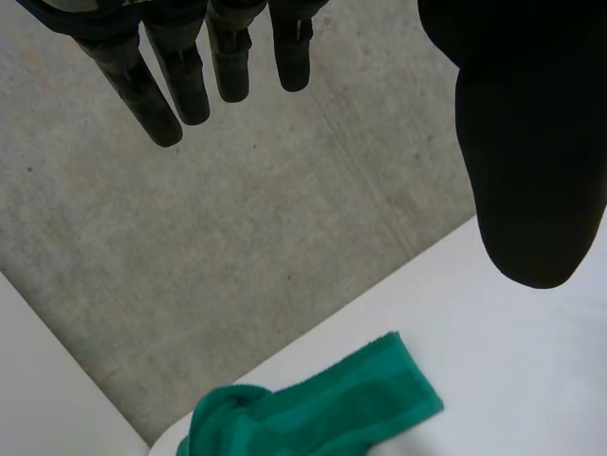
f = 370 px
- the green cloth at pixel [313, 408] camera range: 0.41 metres
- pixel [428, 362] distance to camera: 0.40 metres
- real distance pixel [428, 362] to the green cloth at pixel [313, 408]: 0.14 metres
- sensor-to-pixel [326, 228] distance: 0.64 metres
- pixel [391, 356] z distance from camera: 0.42 metres
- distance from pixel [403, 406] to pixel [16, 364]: 0.51 metres
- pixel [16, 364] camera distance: 0.51 metres
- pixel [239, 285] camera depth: 0.63 metres
